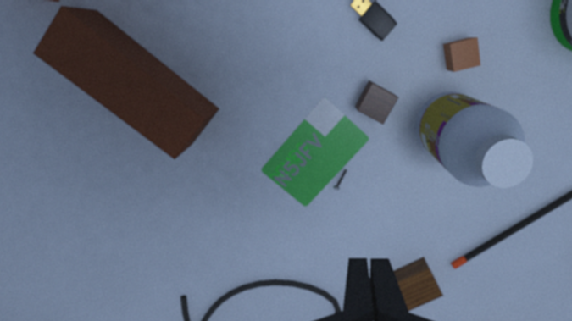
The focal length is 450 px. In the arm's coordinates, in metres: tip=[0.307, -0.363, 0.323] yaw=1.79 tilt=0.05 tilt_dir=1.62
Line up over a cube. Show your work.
Cube: at (462, 54)
Where the gripper would land: (334, 122)
Offset right in the picture ≈ 0.098 m
Offset up in the picture ≈ 0.056 m
Picture right, in the arm's axes = (cos(yaw), sin(yaw)) = (cos(1.79), sin(1.79)) = (-0.217, 0.976)
Picture up, in the arm's axes = (-sin(yaw), cos(yaw)) = (-0.976, -0.217)
Move = offset right × picture right + offset up × picture up = 0.098 × (-0.217, 0.976) + 0.056 × (-0.976, -0.217) = (-0.076, 0.083) m
New position = tip + move = (0.307, -0.363) + (-0.076, 0.083) = (0.231, -0.280) m
Distance to move = √((-0.076)² + 0.083²) = 0.113 m
Lined up before the move (within 0.02 m)? 0.113 ≥ 0.02, so no
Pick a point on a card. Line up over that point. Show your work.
Card: at (315, 152)
Where the gripper would land: (334, 122)
Offset right in the picture ≈ -0.016 m
Offset up in the picture ≈ -0.027 m
Picture right, in the arm's axes = (cos(yaw), sin(yaw)) = (cos(1.79), sin(1.79)) = (-0.217, 0.976)
Picture up, in the arm's axes = (-sin(yaw), cos(yaw)) = (-0.976, -0.217)
Move = offset right × picture right + offset up × picture up = -0.016 × (-0.217, 0.976) + (-0.027) × (-0.976, -0.217) = (0.030, -0.010) m
New position = tip + move = (0.307, -0.363) + (0.030, -0.010) = (0.337, -0.373) m
Distance to move = √(0.030² + (-0.010)²) = 0.032 m
Lined up before the move (within 0.02 m)? 0.032 ≥ 0.02, so no
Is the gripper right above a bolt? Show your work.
Bolt: at (340, 180)
Where the gripper would land: (334, 122)
Offset right in the picture ≈ 0.006 m
Offset up in the picture ≈ -0.052 m
Picture right, in the arm's axes = (cos(yaw), sin(yaw)) = (cos(1.79), sin(1.79)) = (-0.217, 0.976)
Picture up, in the arm's axes = (-sin(yaw), cos(yaw)) = (-0.976, -0.217)
Move = offset right × picture right + offset up × picture up = 0.006 × (-0.217, 0.976) + (-0.052) × (-0.976, -0.217) = (0.049, 0.017) m
New position = tip + move = (0.307, -0.363) + (0.049, 0.017) = (0.356, -0.346) m
Distance to move = √(0.049² + 0.017²) = 0.052 m
Lined up (within 0.02 m)? 0.052 ≥ 0.02, so no
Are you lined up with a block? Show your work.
Block: at (375, 102)
Where the gripper would land: (334, 122)
Offset right in the picture ≈ 0.032 m
Offset up in the picture ≈ 0.020 m
Picture right, in the arm's axes = (cos(yaw), sin(yaw)) = (cos(1.79), sin(1.79)) = (-0.217, 0.976)
Picture up, in the arm's axes = (-sin(yaw), cos(yaw)) = (-0.976, -0.217)
Move = offset right × picture right + offset up × picture up = 0.032 × (-0.217, 0.976) + 0.020 × (-0.976, -0.217) = (-0.026, 0.027) m
New position = tip + move = (0.307, -0.363) + (-0.026, 0.027) = (0.281, -0.336) m
Distance to move = √((-0.026)² + 0.027²) = 0.037 m
Lined up (within 0.02 m)? 0.037 ≥ 0.02, so no
